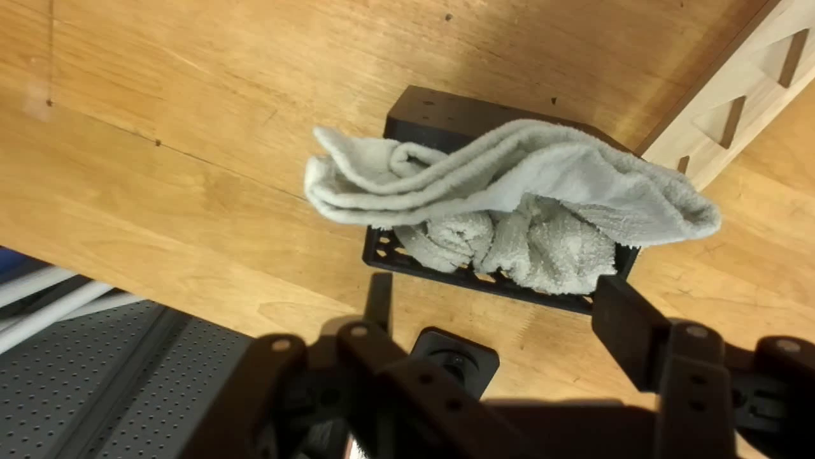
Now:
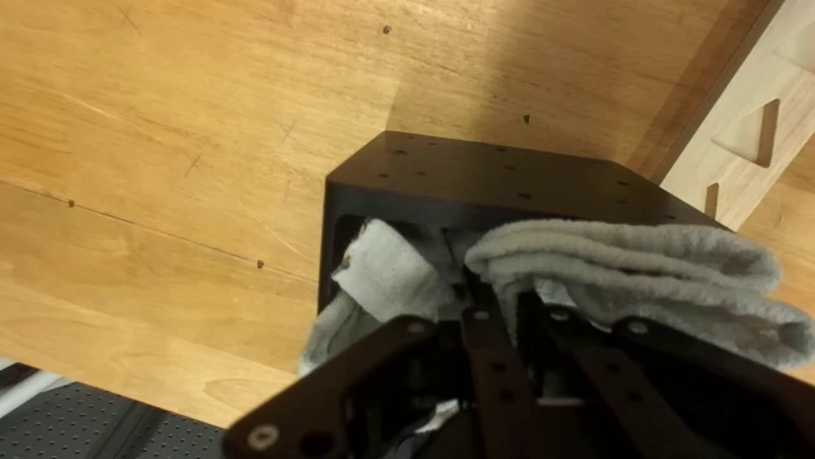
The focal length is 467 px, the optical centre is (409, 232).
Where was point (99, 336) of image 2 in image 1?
[169, 260]
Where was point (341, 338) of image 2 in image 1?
moved
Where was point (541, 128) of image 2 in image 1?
[563, 109]
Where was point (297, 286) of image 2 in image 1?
[348, 226]
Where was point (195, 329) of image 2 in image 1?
[255, 258]
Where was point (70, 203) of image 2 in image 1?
[157, 142]
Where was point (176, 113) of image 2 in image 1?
[261, 72]
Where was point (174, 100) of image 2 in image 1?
[261, 61]
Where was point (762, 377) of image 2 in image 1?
on the gripper
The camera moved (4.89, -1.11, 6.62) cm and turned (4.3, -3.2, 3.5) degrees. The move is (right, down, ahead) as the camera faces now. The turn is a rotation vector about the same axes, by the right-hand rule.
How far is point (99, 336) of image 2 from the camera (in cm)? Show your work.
In image 1: (169, 260)
Lens distortion: small
With the camera's turn undone = (169, 260) rotated by (-4.3, 3.2, -3.5) degrees = (202, 308)
Shift in x = 202 − 99 = 103 px
Pixels from centre = 202 − 409 = -207 px
Depth = (focal length × move right − pixels from centre × move ahead) / shift = (467 × 4.89 − (-207) × 6.62) / 103 = (2283.63 − (-1370.34)) / 103 = 3653.97 / 103 = 35.5 cm
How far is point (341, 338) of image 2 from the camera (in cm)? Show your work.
In image 1: it moved, so can't triangulate
Depth by eye ≈ 14.9 cm
